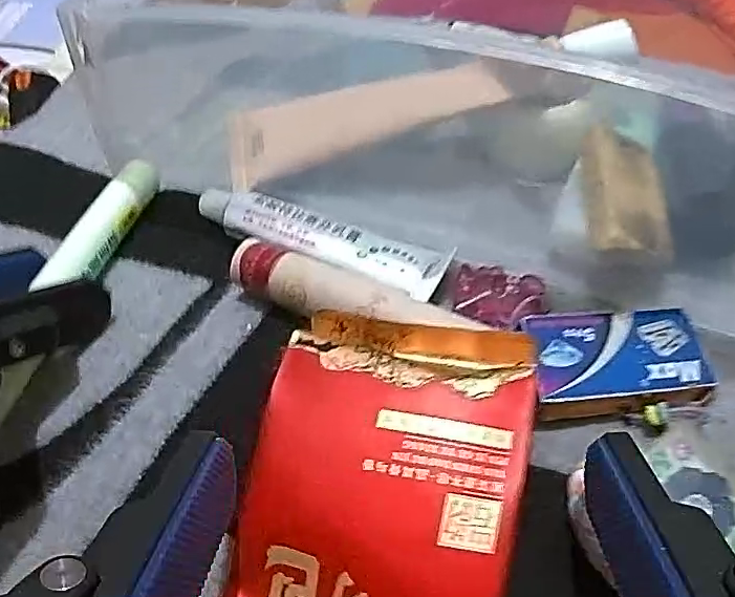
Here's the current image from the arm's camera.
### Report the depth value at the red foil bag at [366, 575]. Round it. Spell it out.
eleven centimetres

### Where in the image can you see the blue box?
[618, 369]

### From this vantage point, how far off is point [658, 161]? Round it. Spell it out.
thirteen centimetres

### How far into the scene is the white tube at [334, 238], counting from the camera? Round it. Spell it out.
nineteen centimetres

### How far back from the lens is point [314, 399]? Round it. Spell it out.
thirteen centimetres

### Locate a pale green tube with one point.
[99, 222]

